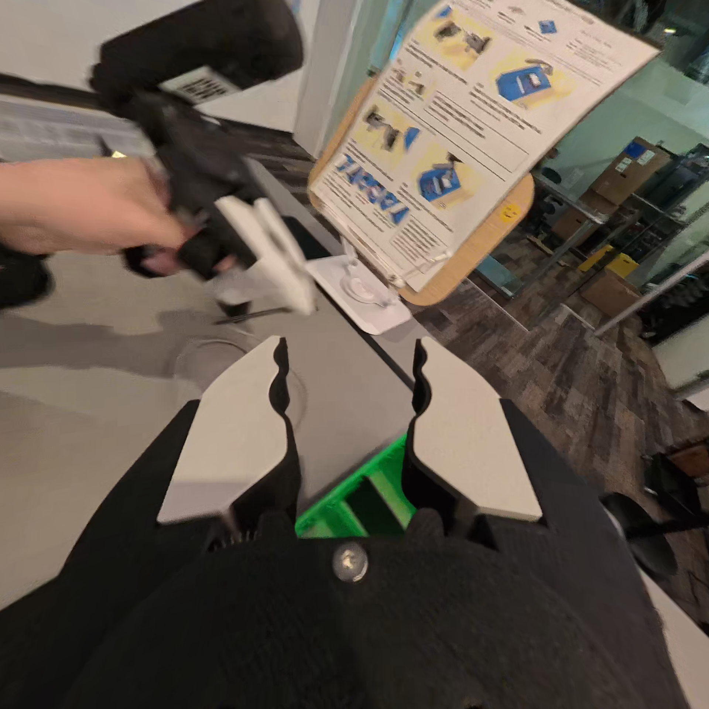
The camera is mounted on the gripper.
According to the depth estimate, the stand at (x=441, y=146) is 0.441 metres from the camera.
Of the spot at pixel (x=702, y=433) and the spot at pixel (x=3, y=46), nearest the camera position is the spot at pixel (x=3, y=46).
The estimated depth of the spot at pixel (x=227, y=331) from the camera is 0.461 metres.
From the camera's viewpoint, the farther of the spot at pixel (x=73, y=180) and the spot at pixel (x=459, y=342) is the spot at pixel (x=459, y=342).
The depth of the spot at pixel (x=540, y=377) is 2.209 metres.
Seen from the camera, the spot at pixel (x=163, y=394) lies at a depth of 0.365 metres.
